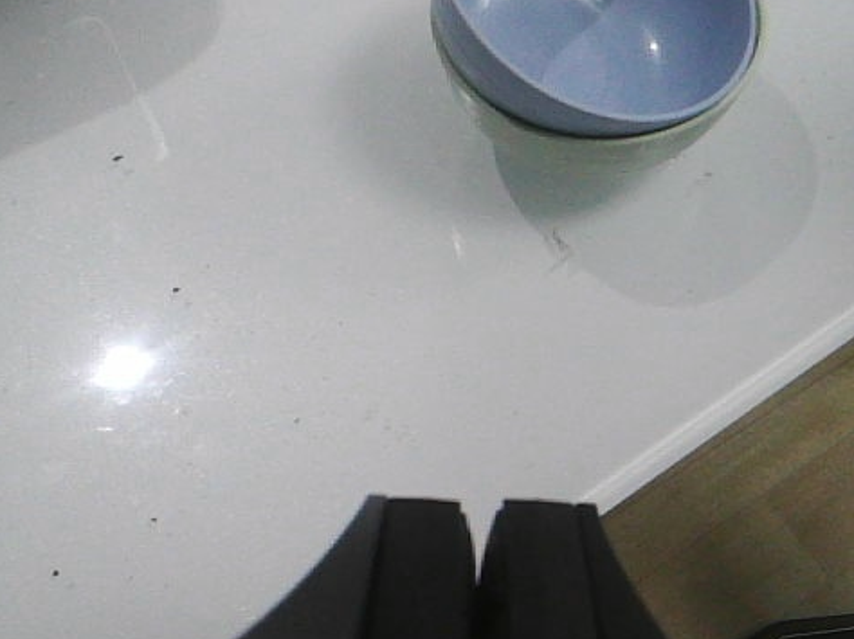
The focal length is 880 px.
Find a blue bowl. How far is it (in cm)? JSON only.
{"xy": [582, 53], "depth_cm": 39.7}
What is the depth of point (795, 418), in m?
1.151
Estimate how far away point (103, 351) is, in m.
0.355
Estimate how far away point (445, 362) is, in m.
0.356
